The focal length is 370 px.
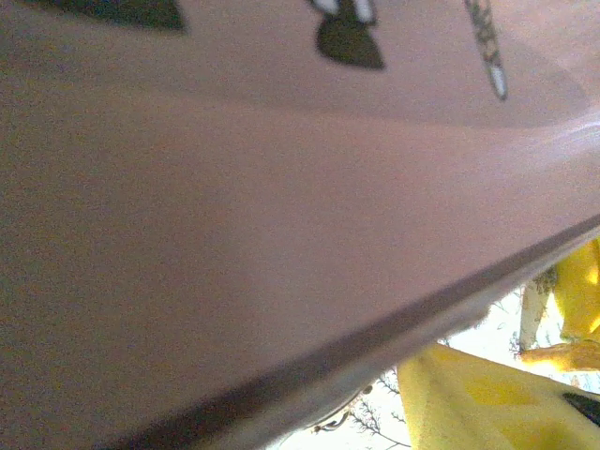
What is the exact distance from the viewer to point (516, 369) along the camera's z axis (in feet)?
0.238

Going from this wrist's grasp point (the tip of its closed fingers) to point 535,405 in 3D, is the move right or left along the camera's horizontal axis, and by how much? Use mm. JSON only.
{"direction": "right", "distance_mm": 37}

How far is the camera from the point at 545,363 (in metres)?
0.196

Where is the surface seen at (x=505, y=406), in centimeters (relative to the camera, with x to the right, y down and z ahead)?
(3.4, 3.0, 6.0)

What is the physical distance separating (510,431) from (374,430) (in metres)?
0.087

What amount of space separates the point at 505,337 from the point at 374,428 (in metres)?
0.117

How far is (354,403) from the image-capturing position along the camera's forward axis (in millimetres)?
130

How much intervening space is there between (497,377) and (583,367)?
0.536ft

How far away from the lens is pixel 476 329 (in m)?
0.190

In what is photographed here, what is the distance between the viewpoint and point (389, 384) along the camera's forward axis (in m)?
0.143

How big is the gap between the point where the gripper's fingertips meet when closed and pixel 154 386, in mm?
54

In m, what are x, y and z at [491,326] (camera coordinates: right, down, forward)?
(0.104, 0.056, 0.200)

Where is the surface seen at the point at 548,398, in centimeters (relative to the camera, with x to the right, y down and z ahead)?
(4.2, 3.0, 6.2)

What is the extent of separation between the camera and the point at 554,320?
256 mm

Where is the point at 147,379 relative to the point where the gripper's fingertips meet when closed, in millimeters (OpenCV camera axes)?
(-21, -15, -48)

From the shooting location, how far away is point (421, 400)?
0.077 m

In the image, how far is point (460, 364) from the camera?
0.247ft

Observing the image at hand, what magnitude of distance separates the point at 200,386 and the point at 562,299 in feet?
0.916

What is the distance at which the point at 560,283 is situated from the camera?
255mm
